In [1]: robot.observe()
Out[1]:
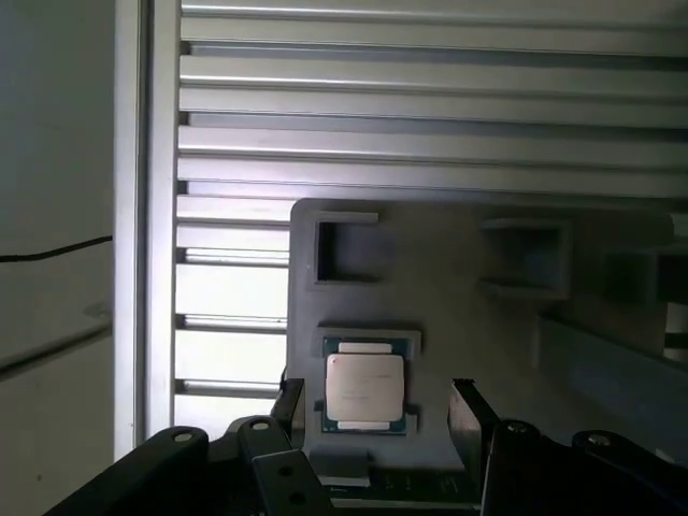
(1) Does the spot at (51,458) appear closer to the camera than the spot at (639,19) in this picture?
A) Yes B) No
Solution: B
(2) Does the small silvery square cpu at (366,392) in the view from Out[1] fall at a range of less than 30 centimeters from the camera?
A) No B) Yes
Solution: B
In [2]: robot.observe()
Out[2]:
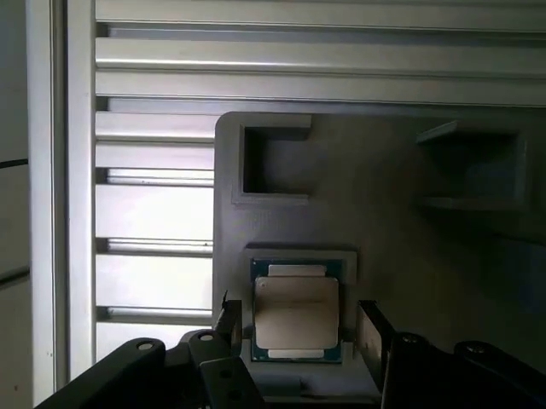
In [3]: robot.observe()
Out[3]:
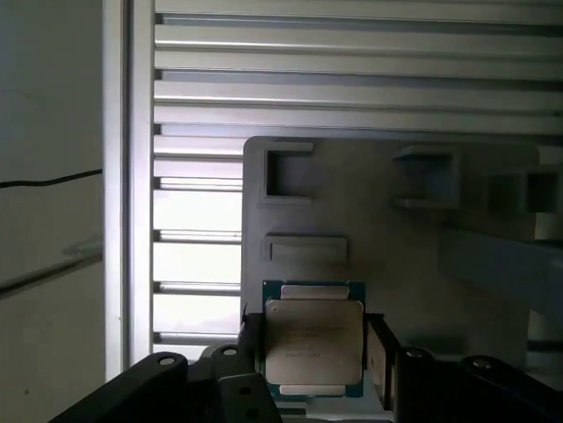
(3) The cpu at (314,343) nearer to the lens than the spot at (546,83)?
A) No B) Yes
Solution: B
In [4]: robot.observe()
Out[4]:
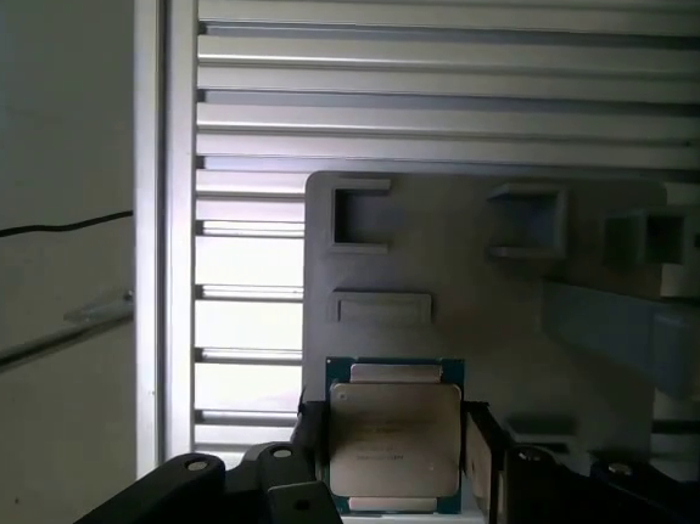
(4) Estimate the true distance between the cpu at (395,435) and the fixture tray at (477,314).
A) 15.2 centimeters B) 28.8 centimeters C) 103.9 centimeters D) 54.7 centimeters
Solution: A
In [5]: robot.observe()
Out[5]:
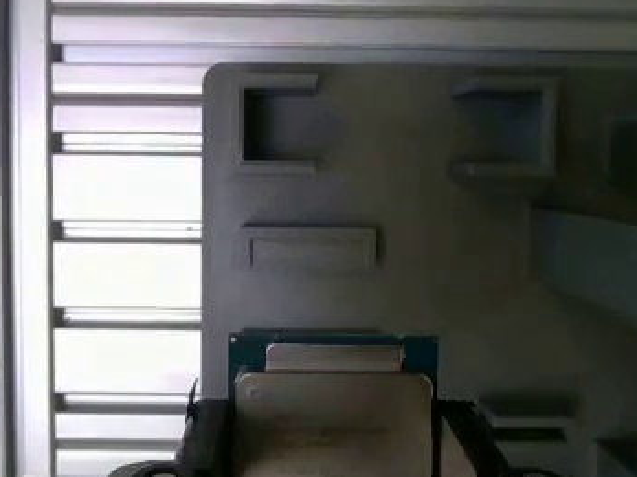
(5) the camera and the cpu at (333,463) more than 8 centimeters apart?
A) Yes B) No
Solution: A
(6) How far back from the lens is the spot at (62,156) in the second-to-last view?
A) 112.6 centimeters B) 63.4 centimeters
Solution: A
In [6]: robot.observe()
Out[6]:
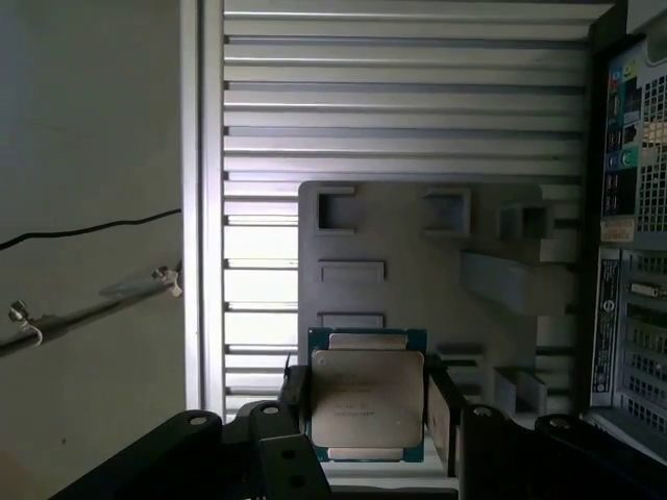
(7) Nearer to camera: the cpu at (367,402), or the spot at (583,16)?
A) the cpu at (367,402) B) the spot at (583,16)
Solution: A
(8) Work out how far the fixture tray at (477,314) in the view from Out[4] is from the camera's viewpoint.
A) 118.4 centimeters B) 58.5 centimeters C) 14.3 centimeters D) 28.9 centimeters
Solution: D
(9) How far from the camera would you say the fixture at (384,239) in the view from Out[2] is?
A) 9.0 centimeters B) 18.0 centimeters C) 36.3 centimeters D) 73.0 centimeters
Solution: B
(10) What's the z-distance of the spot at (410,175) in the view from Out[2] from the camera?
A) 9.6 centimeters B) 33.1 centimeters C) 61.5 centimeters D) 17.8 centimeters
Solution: D
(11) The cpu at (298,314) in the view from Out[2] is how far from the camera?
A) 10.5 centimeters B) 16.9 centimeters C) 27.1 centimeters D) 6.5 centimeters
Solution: B
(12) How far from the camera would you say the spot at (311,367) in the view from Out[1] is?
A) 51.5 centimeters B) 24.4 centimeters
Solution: B
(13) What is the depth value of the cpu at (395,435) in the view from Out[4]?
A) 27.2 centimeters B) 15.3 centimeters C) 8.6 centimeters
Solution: B
